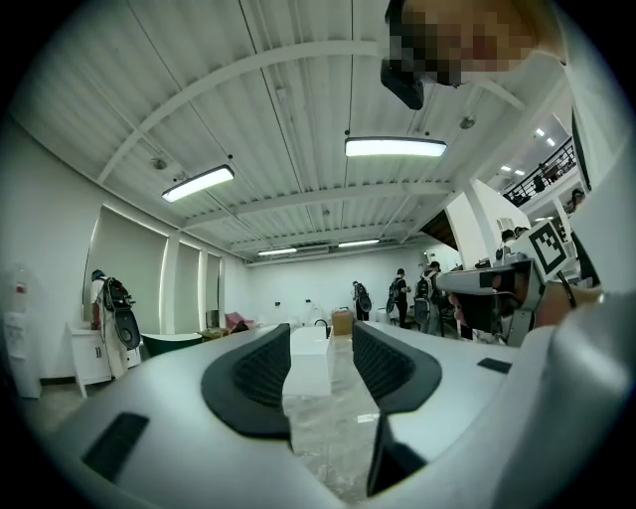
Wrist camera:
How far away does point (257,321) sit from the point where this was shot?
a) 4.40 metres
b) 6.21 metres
a)

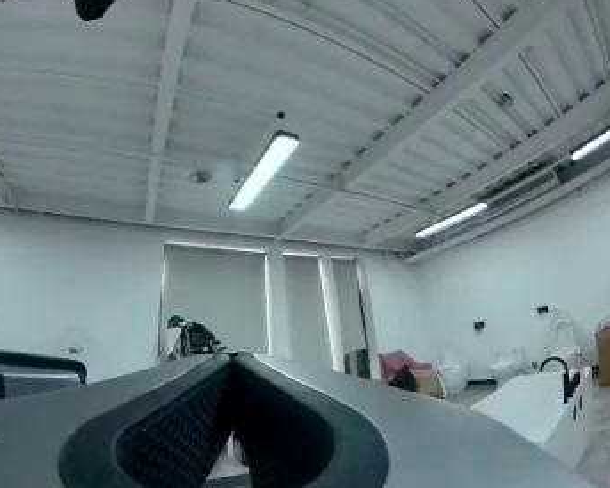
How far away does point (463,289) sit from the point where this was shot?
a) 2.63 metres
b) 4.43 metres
b)

